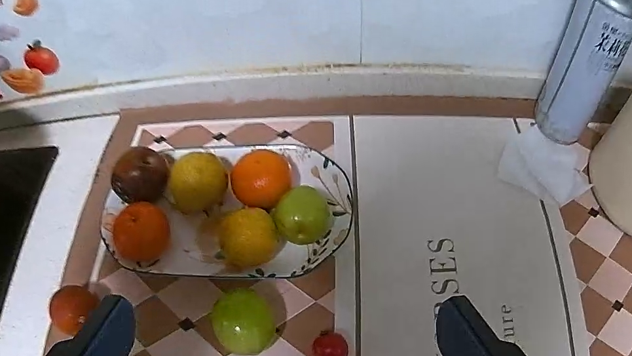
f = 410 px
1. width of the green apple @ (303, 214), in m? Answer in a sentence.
To fit around the green apple @ (303, 214), the fingers should spread 0.052 metres.
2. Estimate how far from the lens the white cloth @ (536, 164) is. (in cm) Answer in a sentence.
Along the camera's viewing axis, the white cloth @ (536, 164) is 41.8 centimetres out.
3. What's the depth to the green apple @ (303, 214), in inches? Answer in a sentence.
The distance between the lens and the green apple @ (303, 214) is 14.6 inches.
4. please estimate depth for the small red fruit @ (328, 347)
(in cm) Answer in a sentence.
The small red fruit @ (328, 347) sits 33.0 centimetres from the camera.
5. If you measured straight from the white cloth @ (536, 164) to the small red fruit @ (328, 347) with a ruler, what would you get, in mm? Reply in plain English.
Straight-line distance, the white cloth @ (536, 164) to the small red fruit @ (328, 347): 324 millimetres.
